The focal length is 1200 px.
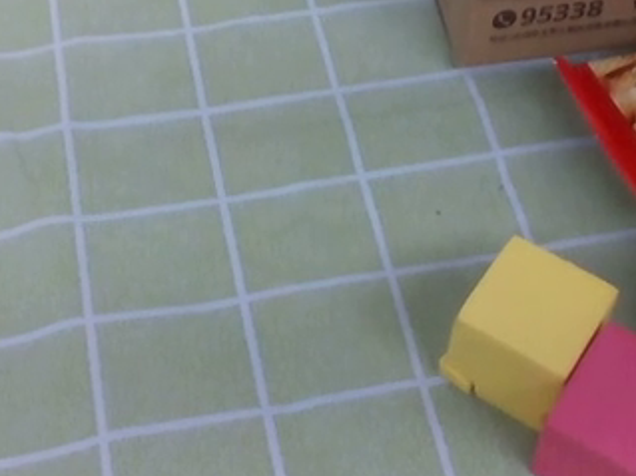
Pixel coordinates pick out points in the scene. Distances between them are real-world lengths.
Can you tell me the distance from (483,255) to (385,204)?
0.04 metres

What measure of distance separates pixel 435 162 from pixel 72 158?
125 mm

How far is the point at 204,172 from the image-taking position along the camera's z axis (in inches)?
16.24

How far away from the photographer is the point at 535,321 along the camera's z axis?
338mm

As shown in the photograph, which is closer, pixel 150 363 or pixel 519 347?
pixel 519 347

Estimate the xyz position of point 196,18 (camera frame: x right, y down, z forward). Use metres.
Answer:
(-0.046, -0.083, 0.455)

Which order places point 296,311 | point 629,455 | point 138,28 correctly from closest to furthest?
point 629,455
point 296,311
point 138,28

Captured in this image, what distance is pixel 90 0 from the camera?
46.0cm

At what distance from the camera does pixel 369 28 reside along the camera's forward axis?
0.45 m

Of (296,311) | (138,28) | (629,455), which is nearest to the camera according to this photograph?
(629,455)

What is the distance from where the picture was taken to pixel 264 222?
1.316 feet

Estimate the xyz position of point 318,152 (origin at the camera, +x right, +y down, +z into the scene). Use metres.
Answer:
(0.000, -0.030, 0.418)

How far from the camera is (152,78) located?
0.44 metres

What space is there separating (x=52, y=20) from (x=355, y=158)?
0.13 metres

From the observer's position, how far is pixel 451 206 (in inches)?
15.94

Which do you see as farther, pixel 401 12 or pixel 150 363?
pixel 401 12

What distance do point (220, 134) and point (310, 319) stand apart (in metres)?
0.08

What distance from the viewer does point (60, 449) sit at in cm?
35.3

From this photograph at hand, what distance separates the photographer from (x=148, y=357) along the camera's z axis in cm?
37.1

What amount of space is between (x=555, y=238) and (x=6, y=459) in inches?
7.30

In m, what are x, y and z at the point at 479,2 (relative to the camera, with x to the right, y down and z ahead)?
(0.055, -0.080, 0.407)

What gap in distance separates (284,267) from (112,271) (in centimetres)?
5.5

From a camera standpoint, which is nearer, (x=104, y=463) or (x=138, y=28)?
(x=104, y=463)
